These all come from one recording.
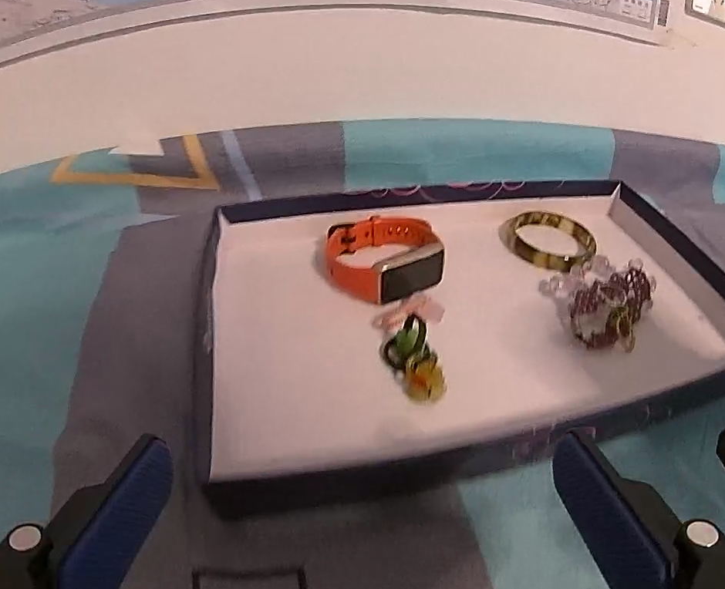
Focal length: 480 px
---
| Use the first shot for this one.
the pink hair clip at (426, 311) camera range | 24 cm |
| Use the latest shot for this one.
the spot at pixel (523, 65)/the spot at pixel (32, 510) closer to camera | The spot at pixel (32, 510) |
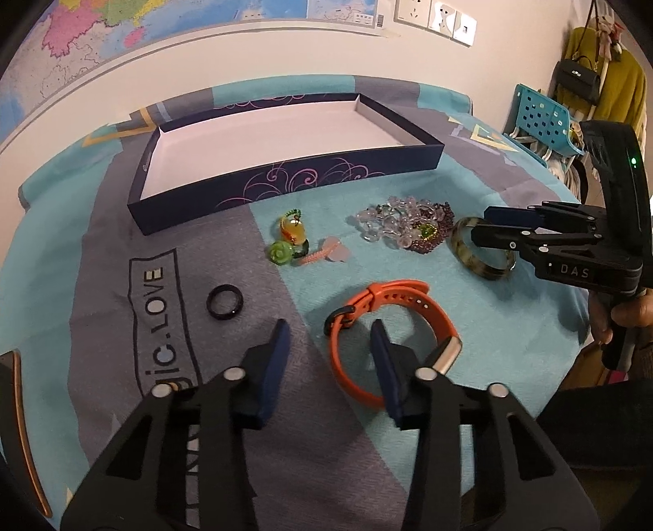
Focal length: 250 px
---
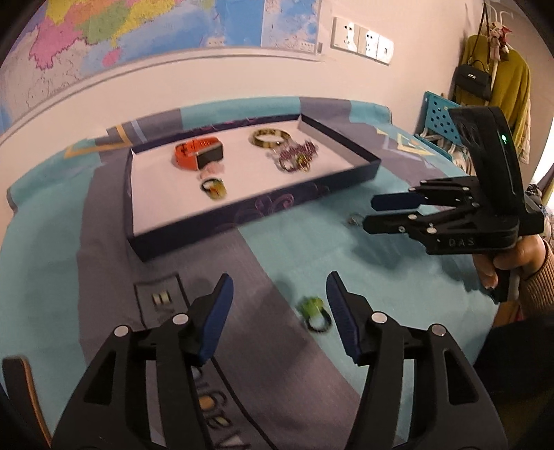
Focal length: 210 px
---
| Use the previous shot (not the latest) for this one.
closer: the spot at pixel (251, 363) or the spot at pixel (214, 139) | The spot at pixel (251, 363) |
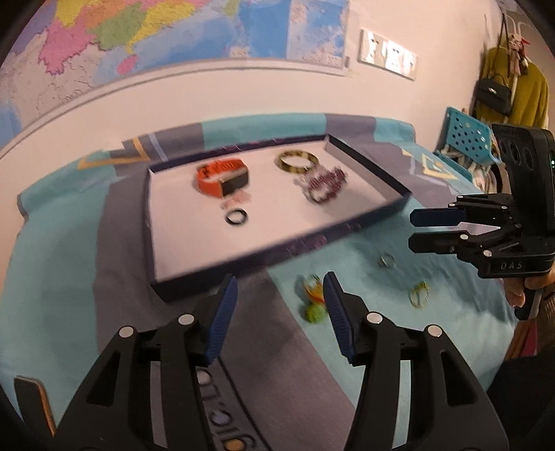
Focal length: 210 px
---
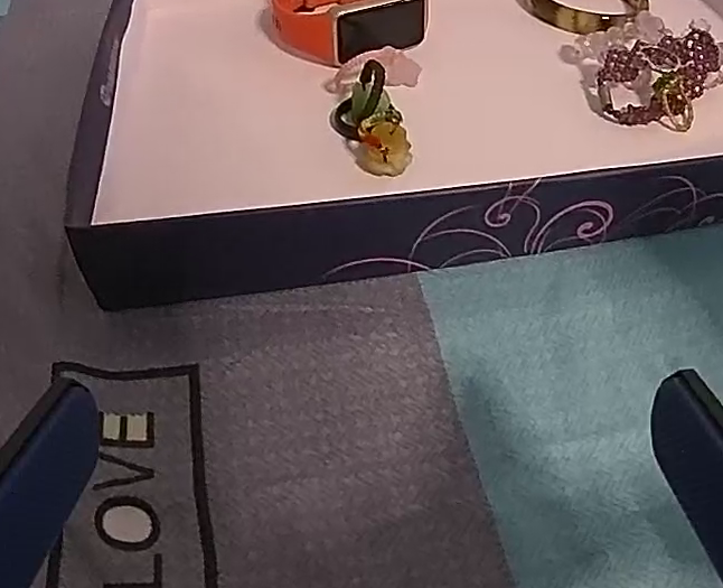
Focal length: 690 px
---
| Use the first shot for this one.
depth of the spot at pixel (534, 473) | 17 cm |
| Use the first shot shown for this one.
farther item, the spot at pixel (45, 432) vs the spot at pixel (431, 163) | The spot at pixel (431, 163) |
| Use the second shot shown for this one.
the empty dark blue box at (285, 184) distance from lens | 19 cm |
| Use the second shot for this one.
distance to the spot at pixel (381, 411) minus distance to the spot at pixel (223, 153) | -13 cm |
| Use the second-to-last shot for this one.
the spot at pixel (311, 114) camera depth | 40 cm |
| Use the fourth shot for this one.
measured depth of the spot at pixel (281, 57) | 30 cm |
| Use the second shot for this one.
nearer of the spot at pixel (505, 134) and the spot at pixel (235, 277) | The spot at pixel (235, 277) |
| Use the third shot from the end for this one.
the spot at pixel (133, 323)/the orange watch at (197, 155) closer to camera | The spot at pixel (133, 323) |
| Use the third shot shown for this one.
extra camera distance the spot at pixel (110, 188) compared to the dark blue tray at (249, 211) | 3 cm |
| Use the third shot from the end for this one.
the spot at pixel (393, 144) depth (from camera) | 39 cm |
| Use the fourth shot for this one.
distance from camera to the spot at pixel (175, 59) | 23 cm |
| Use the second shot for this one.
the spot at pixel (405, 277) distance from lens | 16 cm |
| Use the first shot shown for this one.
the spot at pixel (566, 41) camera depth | 34 cm |
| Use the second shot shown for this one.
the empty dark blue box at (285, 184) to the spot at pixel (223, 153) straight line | 10 cm |
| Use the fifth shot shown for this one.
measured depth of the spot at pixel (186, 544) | 14 cm |
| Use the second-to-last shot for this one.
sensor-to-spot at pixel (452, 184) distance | 34 cm |
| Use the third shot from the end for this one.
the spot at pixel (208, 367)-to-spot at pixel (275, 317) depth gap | 3 cm |
